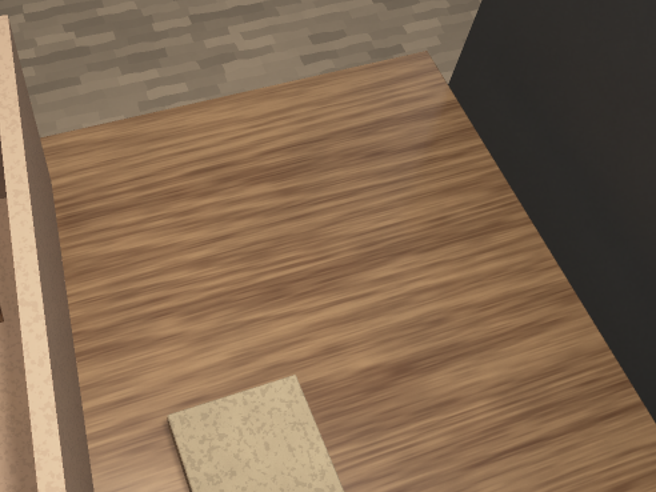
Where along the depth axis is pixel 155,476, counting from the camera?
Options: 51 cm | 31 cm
51 cm
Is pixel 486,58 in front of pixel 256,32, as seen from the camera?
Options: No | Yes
Yes
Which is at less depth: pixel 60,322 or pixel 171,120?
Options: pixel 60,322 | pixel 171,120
pixel 60,322
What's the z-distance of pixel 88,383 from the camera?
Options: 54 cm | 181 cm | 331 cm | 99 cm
54 cm
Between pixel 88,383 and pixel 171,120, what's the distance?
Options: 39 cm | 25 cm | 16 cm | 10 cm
25 cm
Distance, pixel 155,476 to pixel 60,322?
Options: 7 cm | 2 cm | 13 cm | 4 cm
13 cm
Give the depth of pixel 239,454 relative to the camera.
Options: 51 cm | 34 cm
51 cm
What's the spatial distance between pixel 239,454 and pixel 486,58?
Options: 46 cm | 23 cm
46 cm
